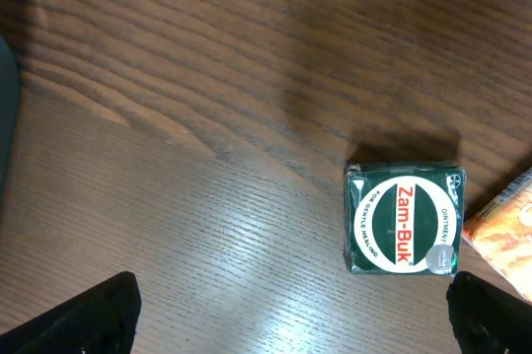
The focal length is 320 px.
need width of the green Zam-Buk box at (403,196)
A rough figure will do. approx. 6 centimetres
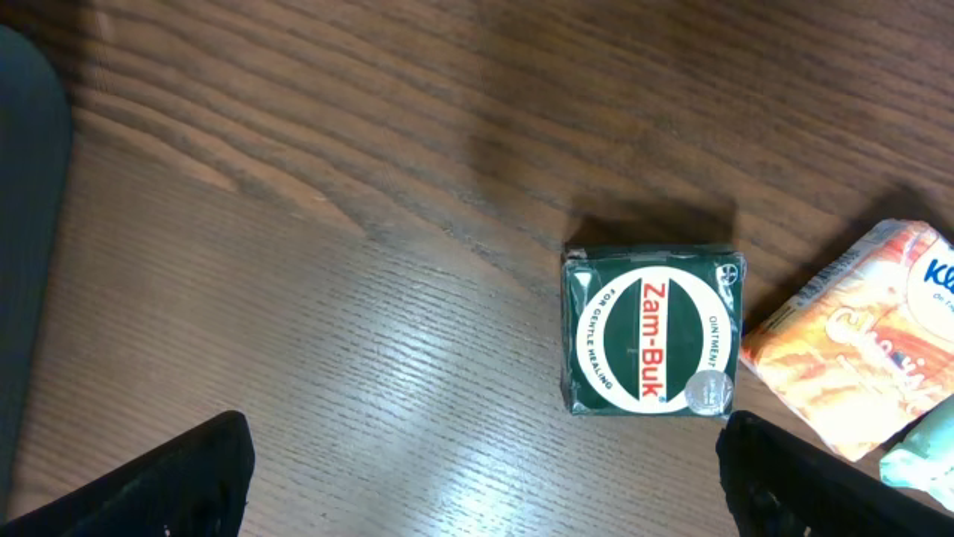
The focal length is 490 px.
need width of the green Zam-Buk tin at (650,296)
A rough figure will do. approx. 6 centimetres
